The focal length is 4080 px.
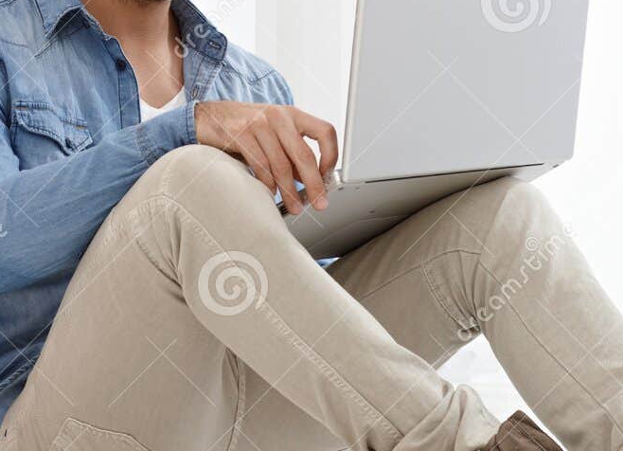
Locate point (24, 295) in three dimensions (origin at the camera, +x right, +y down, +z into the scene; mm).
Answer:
(-290, 70, 4124)

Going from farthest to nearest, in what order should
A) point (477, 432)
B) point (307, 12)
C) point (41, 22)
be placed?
point (307, 12) → point (41, 22) → point (477, 432)

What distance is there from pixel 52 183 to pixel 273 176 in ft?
0.90

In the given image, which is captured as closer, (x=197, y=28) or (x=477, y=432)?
(x=477, y=432)

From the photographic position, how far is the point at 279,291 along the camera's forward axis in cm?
351

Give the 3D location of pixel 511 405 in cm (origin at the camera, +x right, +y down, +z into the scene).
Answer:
(31, 28, 630)

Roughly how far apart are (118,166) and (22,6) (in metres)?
0.53

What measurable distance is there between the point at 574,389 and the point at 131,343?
1.33ft

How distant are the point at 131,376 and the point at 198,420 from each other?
0.10m

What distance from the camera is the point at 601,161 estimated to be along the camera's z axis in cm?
733

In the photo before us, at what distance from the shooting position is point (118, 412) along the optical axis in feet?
12.5

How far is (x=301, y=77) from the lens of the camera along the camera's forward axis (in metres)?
6.36

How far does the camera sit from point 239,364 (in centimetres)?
387

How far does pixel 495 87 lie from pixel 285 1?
8.58 ft

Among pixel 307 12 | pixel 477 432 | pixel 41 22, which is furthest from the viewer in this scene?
pixel 307 12

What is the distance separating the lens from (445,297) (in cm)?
391

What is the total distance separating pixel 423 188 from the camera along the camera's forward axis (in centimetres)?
384

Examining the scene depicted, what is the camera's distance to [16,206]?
3.81 metres

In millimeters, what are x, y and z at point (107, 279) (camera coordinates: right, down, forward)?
(-186, 49, 3717)

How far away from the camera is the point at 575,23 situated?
385cm

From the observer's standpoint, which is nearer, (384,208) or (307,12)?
(384,208)

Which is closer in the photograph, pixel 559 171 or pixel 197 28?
pixel 197 28

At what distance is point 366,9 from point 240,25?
7.42ft
